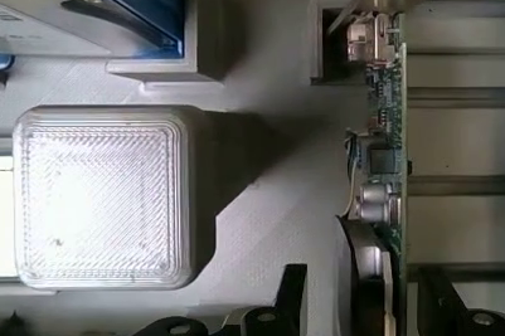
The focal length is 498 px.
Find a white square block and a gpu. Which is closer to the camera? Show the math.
White square block: pixel (102, 195), depth ≈ 7.5 cm
Gpu: pixel (387, 140), depth ≈ 14.9 cm
Comparison: 7.5 < 14.9
Closer: white square block
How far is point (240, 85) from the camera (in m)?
0.217
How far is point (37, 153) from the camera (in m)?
0.075
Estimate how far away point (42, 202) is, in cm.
7.5
